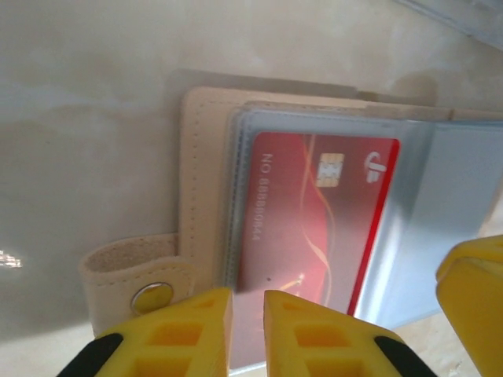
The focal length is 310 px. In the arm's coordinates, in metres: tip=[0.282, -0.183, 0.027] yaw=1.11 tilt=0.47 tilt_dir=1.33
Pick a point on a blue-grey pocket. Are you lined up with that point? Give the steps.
Blue-grey pocket: pixel (463, 188)
Where the gripper would land: (237, 287)
Error right in the image ≈ 0.104 m
Error up in the image ≈ 0.020 m
Image right, in the arm's axes = (cos(yaw), sin(yaw)) = (cos(1.11), sin(1.11)) = (0.445, 0.896)
Image up, in the arm's axes = (-sin(yaw), cos(yaw)) = (-0.896, 0.445)
Move = error right * image right + error up * image up = 0.104 * (0.445, 0.896) + 0.020 * (-0.896, 0.445) = (0.028, 0.102) m
New position = tip + move = (0.282, -0.183) + (0.028, 0.102) = (0.310, -0.081) m
Length of the move = sqrt(0.028^2 + 0.102^2) = 0.106 m
Lined up (within 0.02 m)? 0.106 >= 0.02, so no
